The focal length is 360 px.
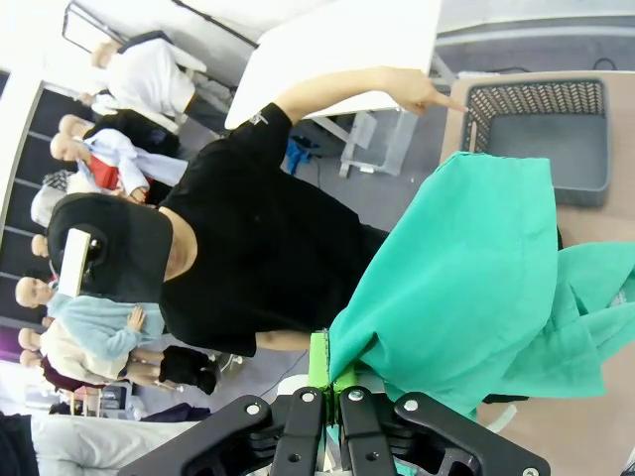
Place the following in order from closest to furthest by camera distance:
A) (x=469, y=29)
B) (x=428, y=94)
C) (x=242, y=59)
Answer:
(x=428, y=94) → (x=469, y=29) → (x=242, y=59)

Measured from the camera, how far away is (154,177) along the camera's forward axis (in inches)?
80.53

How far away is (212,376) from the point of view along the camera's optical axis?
2.960 metres

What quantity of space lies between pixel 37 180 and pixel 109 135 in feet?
17.016

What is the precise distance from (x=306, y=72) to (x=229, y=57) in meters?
1.948

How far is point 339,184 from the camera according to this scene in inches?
93.11

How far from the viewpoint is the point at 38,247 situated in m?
2.526

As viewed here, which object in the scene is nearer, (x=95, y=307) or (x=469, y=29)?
(x=95, y=307)

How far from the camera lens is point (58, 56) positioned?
11.130 ft

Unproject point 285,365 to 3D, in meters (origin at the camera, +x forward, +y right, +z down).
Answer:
(2.346, -0.228, 0.838)

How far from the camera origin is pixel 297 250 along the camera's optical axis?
0.752 metres

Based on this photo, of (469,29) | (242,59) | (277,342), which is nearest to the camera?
(277,342)

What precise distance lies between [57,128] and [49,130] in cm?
16.3

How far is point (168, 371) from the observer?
284.9cm

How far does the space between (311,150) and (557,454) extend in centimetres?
230.9

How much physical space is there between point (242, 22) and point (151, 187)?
1.448 metres

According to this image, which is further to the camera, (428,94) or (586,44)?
(586,44)

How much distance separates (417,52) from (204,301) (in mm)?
905

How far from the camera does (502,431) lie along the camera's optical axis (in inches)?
22.81

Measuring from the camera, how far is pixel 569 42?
1337 millimetres

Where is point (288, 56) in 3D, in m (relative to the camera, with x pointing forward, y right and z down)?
(1.466, -0.137, -0.839)

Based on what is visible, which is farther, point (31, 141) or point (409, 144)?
point (31, 141)

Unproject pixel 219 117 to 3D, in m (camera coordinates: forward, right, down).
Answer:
(3.138, -0.924, -1.168)
